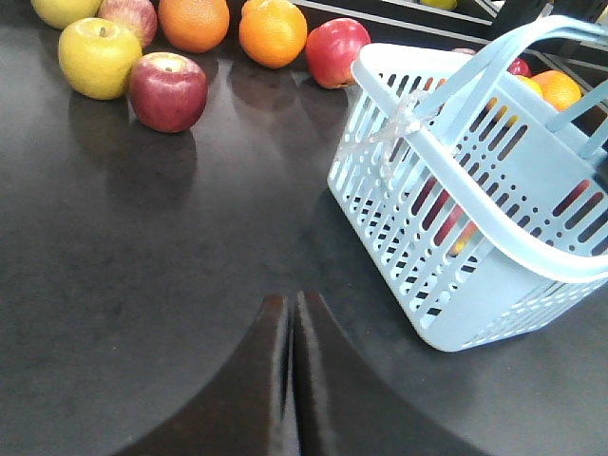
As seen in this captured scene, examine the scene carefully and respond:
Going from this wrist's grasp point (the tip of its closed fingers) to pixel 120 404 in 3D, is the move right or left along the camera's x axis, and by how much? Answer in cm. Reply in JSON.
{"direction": "left", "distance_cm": 10.8}

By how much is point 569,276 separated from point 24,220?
1.286ft

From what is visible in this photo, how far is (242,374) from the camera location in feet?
0.259

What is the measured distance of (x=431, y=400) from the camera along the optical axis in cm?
36.7

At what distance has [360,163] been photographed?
1.437 feet

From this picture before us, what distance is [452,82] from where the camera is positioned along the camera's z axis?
0.320m

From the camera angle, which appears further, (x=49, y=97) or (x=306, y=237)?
(x=49, y=97)

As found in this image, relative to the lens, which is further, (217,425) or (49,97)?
(49,97)

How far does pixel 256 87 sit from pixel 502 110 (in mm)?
311

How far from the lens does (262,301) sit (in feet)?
1.264

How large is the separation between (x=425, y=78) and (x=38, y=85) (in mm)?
407

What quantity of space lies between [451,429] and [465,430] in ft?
0.037

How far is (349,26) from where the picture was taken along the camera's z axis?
64.8 centimetres

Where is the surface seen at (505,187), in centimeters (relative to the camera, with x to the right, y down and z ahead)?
(22.3, -2.0, 49.8)

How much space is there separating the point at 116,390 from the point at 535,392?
0.337 meters

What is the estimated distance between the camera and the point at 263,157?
0.534m

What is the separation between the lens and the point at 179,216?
427mm

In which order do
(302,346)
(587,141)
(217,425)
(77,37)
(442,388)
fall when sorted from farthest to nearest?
(77,37), (587,141), (442,388), (302,346), (217,425)

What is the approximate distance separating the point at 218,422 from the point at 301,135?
0.538 metres

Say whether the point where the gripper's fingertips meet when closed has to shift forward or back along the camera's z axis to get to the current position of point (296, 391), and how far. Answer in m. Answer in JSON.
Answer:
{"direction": "back", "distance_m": 0.018}

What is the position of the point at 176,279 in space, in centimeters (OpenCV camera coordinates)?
(-9.4, 5.8, 37.6)

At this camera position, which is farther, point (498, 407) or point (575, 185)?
point (575, 185)

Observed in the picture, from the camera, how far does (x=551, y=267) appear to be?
0.939ft

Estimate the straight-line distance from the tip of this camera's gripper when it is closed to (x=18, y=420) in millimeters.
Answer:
238

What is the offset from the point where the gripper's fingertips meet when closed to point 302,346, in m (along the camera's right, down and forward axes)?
(0.001, -0.003, -0.029)

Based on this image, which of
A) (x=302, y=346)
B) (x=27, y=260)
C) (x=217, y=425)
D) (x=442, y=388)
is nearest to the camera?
(x=217, y=425)

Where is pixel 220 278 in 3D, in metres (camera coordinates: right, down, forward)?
(-0.060, 0.060, 0.390)
